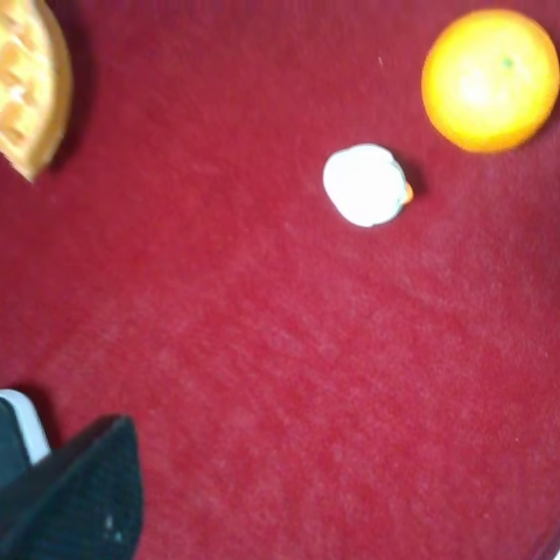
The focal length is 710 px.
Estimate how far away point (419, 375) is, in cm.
43.7
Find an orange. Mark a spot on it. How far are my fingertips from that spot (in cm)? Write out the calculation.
Where the fingertips would meet: pixel (385, 456), depth ≈ 12.4 cm
Orange: pixel (490, 75), depth ≈ 37.0 cm
Forward = object depth − fingertip depth = 37.0 − 12.4 = 24.6 cm
Right of the fingertips ≈ 6.1 cm
Down from the fingertips ≈ -13.9 cm
Straight-line distance = √(forward² + right² + down²) = √(24.6² + 6.1² + (-13.9)²) = 28.9 cm
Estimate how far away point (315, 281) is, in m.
0.433
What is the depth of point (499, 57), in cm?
36.9
